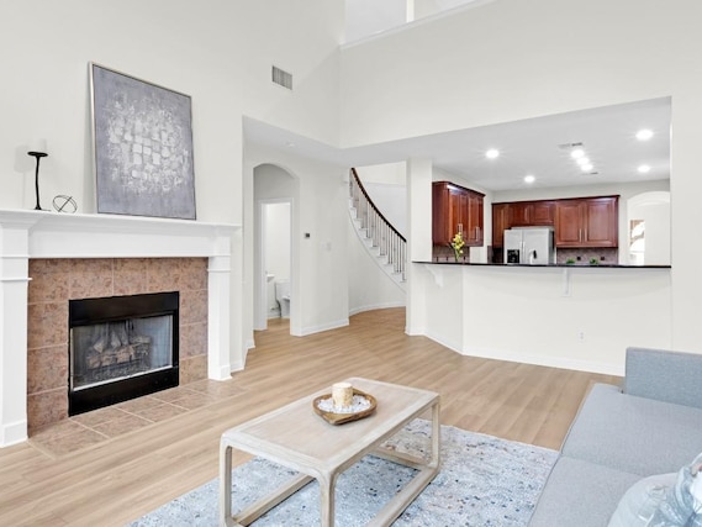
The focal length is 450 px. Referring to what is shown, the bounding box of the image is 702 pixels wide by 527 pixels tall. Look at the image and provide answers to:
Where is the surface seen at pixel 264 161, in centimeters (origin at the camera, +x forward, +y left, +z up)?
(583, 113, 134)

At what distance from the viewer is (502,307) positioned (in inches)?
203

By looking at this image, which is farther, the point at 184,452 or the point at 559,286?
the point at 559,286

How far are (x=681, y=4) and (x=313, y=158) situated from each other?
4.44m

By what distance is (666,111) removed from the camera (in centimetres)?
445

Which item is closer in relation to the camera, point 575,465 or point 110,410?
point 575,465

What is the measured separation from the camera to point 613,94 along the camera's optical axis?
418cm

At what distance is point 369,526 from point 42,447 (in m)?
2.22

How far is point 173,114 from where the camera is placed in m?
3.93

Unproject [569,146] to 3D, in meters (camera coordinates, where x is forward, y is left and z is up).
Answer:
(5.87, -2.87, 1.54)

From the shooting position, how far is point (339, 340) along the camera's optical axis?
20.3 ft

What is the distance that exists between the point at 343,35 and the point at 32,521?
243 inches

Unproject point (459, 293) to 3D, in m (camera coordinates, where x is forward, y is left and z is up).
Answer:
(5.46, -1.33, -0.36)

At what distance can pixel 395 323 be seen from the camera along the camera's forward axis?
299 inches

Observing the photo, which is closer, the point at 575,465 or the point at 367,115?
the point at 575,465

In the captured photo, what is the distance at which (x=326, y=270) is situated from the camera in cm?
697

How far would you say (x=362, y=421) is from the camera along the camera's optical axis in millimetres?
2051

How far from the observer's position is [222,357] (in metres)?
4.33

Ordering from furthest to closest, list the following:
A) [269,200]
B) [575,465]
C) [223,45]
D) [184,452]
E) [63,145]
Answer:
[269,200], [223,45], [63,145], [184,452], [575,465]

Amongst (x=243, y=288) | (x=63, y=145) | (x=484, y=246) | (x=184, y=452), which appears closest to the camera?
(x=184, y=452)

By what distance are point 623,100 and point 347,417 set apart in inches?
157

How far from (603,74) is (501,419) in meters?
3.33

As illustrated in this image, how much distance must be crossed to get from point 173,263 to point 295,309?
8.79 ft
